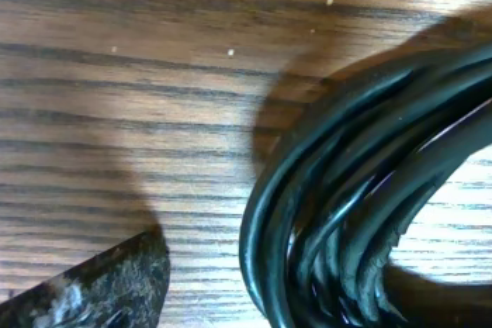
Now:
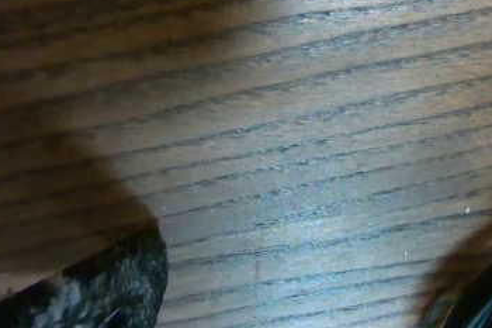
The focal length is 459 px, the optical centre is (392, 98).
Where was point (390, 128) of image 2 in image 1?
out of view
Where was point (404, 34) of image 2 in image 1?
out of view
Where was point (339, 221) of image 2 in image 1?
out of view
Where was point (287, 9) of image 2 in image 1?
out of view
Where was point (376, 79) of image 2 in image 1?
out of view
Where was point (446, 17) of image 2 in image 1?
out of view
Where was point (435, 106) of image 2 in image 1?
out of view
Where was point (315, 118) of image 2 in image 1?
out of view
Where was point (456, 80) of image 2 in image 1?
out of view
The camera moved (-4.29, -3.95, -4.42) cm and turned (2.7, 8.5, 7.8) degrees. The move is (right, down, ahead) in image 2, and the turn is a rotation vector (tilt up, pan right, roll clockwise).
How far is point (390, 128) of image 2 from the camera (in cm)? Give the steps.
Match in image 1: out of view, so can't triangulate
Depth by eye ≈ 10.3 cm
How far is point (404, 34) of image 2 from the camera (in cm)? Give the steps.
Match in image 1: out of view, so can't triangulate
Depth by eye ≈ 9.6 cm
